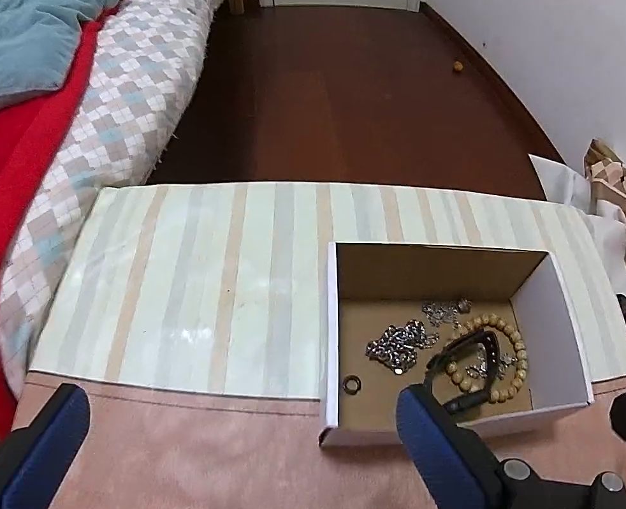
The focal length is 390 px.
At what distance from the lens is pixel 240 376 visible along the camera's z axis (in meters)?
0.27

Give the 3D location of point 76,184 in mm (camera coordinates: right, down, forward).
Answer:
(-238, -76, 343)

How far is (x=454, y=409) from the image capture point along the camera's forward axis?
236mm

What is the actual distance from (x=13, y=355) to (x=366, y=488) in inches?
11.92

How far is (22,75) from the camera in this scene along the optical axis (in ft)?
1.29

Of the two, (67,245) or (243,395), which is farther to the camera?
(67,245)

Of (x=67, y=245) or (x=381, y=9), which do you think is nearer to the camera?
(x=67, y=245)

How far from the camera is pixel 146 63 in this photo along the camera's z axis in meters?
0.52

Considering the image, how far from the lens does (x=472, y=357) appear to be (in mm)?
288

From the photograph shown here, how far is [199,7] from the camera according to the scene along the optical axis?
0.79m

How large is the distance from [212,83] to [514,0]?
122.8cm

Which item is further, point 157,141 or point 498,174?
point 498,174

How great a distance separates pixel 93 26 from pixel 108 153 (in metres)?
0.36

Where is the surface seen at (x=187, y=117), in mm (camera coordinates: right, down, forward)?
(-404, -462, 1199)

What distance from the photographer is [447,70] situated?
1516 mm

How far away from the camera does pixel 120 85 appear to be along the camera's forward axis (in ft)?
1.54

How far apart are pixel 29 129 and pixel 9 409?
1.059 ft
